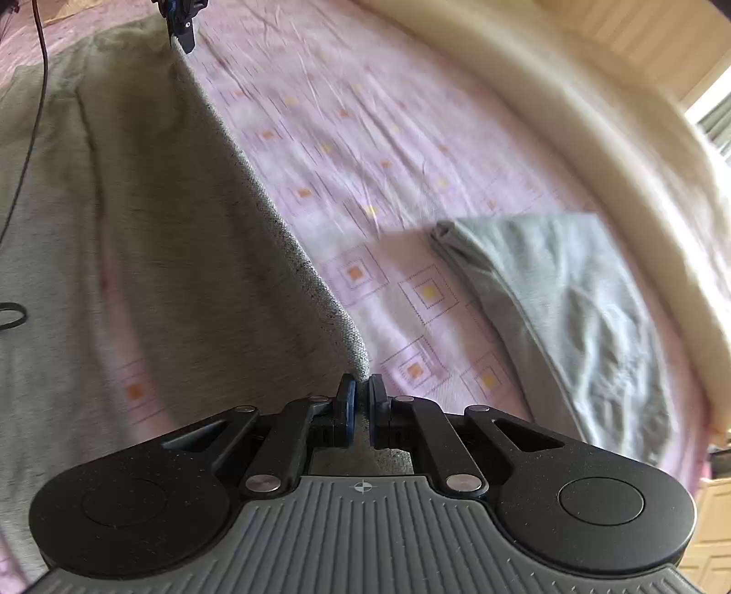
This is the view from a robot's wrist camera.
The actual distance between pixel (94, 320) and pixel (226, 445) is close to 6.7in.
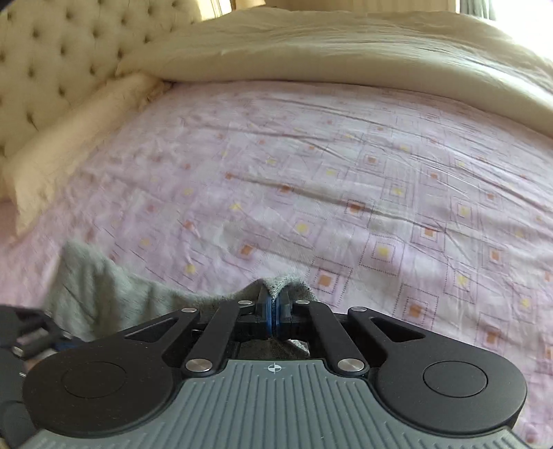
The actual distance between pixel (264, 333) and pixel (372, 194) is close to 8.2in.
